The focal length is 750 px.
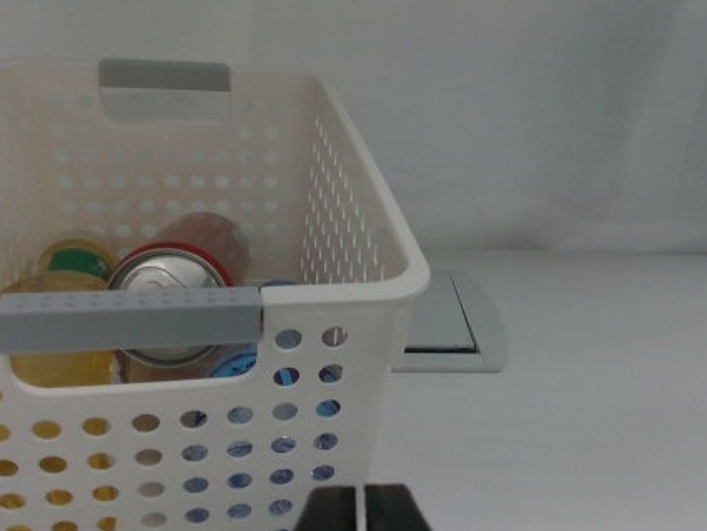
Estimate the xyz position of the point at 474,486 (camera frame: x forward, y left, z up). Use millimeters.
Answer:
(352, -57, -104)

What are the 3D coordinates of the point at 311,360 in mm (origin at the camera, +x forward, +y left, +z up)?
(243, 13, -31)

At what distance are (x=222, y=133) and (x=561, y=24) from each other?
0.229 metres

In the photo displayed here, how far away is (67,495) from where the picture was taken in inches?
10.74

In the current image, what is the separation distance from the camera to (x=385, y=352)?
0.248 m

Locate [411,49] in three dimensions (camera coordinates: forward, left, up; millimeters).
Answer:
(487, -38, 141)

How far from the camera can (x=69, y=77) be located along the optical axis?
435 millimetres

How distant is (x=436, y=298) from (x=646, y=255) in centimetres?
16.4

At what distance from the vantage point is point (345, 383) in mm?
254

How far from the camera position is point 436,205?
0.554m

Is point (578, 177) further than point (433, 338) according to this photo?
Yes

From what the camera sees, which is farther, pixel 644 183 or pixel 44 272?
pixel 644 183

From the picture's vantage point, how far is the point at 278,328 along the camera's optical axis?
231mm

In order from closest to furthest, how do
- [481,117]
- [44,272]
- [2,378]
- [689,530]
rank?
[2,378], [689,530], [44,272], [481,117]

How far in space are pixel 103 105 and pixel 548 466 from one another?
0.328m

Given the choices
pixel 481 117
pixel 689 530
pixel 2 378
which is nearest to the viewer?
pixel 2 378

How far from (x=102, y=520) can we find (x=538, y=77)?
37.9 cm

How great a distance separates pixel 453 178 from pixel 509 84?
0.258ft

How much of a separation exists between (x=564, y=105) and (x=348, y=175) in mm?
230

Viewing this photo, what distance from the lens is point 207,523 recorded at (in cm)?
28.8

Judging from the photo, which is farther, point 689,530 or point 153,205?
point 153,205

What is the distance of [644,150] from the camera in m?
0.542

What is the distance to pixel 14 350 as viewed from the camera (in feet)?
0.718
